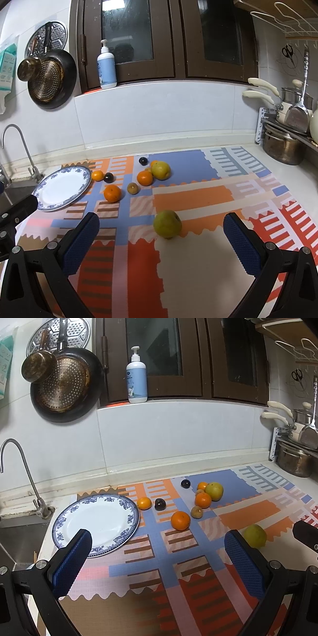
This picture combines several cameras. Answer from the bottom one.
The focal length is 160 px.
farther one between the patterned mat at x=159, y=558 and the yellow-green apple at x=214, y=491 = the yellow-green apple
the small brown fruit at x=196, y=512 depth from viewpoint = 34.4cm
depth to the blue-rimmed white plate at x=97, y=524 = 34.4cm
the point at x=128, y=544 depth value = 29.5cm
